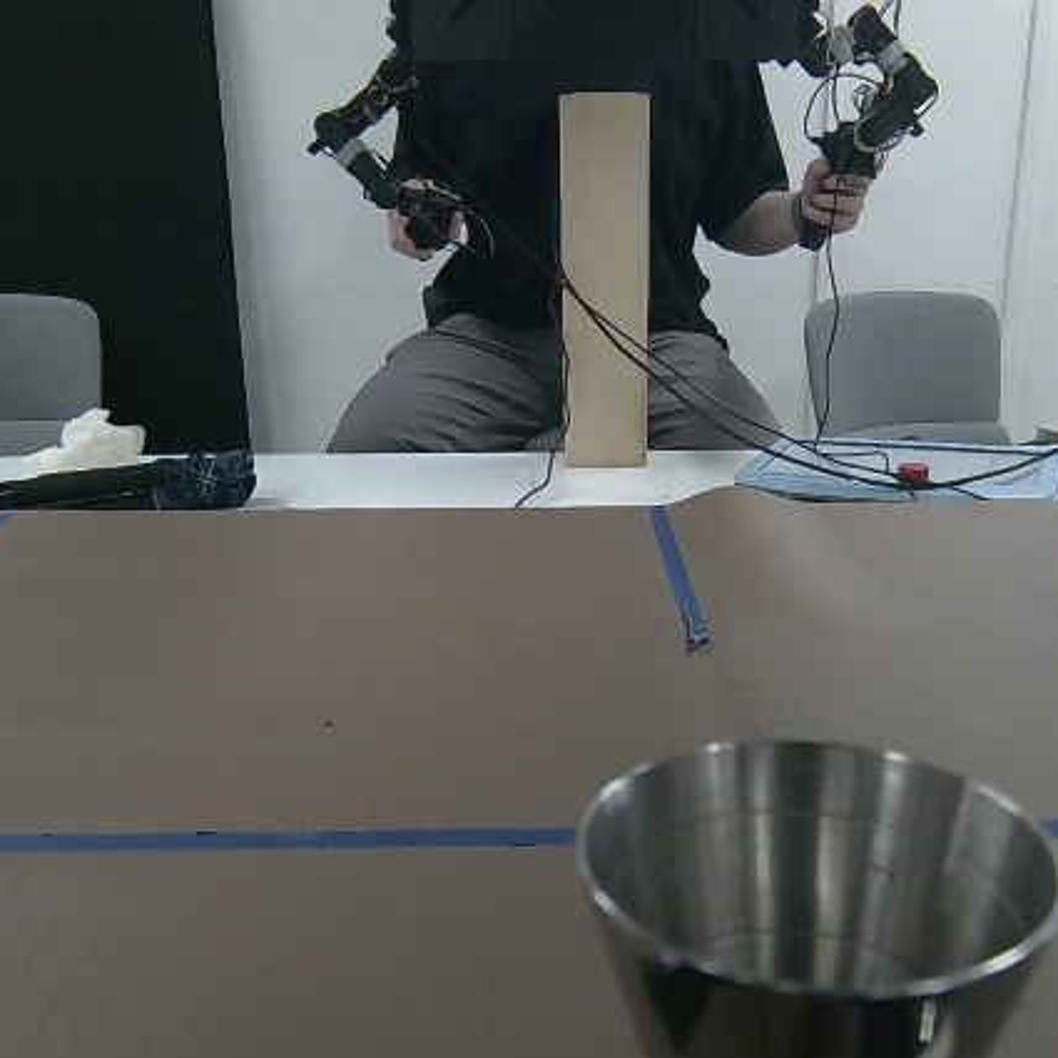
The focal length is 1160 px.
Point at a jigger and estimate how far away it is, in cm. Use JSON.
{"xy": [827, 914], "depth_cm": 14.9}
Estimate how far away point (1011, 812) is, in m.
0.128
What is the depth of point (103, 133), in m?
2.266
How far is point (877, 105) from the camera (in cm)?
123.6
